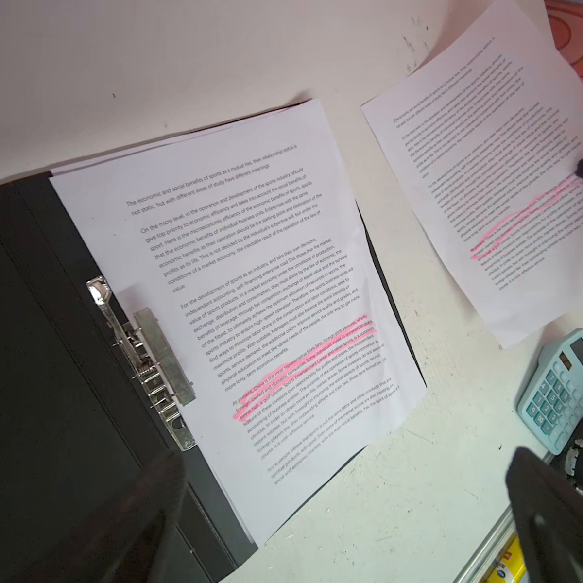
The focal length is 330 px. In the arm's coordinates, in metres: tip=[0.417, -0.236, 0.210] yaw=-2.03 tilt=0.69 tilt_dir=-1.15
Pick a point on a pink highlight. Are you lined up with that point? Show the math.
Pink highlight: at (281, 377)
Spot straight below the gripper: (223, 366)
Error right in the picture ≈ 0.049 m
Error up in the picture ≈ -0.014 m
Picture right, in the arm's axes = (cos(yaw), sin(yaw)) = (cos(-2.03), sin(-2.03)) = (-0.443, -0.896)
Picture up, in the arm's axes = (-sin(yaw), cos(yaw)) = (0.896, -0.443)
Move = error right × picture right + error up × picture up = 0.049 × (-0.443, -0.896) + (-0.014) × (0.896, -0.443) = (-0.034, -0.038) m
Target = tip + move = (0.417, -0.236) + (-0.034, -0.038) = (0.383, -0.274) m
Length of the move = √((-0.034)² + (-0.038)²) = 0.051 m
Lined up (within 0.02 m)? 0.051 ≥ 0.02, so no
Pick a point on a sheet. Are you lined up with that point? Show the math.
Sheet: at (219, 223)
Spot straight below the gripper: (223, 366)
Error right in the picture ≈ -0.005 m
Error up in the picture ≈ 0.108 m
Picture right, in the arm's axes = (cos(yaw), sin(yaw)) = (cos(-2.03), sin(-2.03)) = (-0.443, -0.896)
Picture up, in the arm's axes = (-sin(yaw), cos(yaw)) = (0.896, -0.443)
Move = error right × picture right + error up × picture up = -0.005 × (-0.443, -0.896) + 0.108 × (0.896, -0.443) = (0.099, -0.043) m
Target = tip + move = (0.417, -0.236) + (0.099, -0.043) = (0.516, -0.279) m
Length of the move = √(0.099² + (-0.043)²) = 0.108 m
Lined up (within 0.02 m)? 0.108 ≥ 0.02, so no
